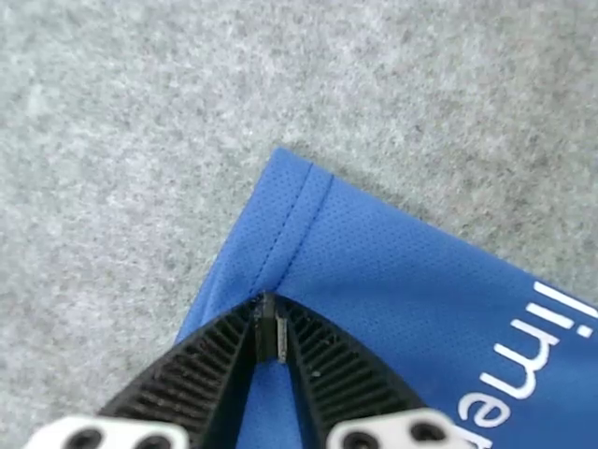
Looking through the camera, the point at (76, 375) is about 12 cm away.
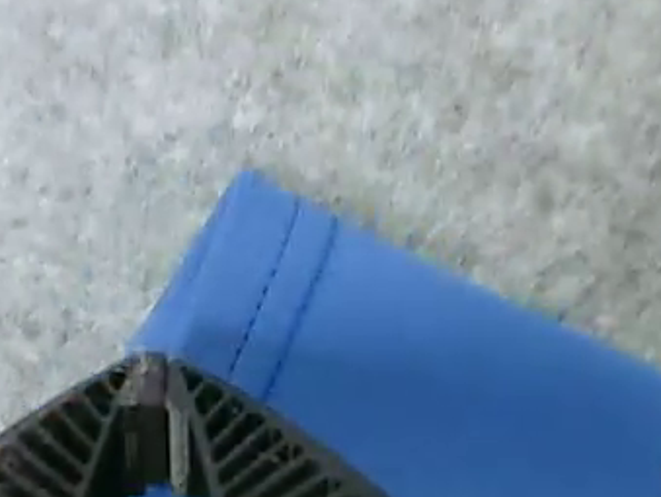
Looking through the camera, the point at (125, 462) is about 11 cm away.
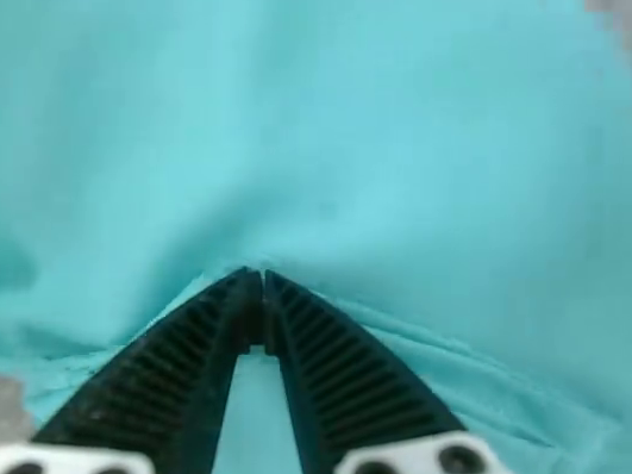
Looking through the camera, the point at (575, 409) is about 14 cm away.
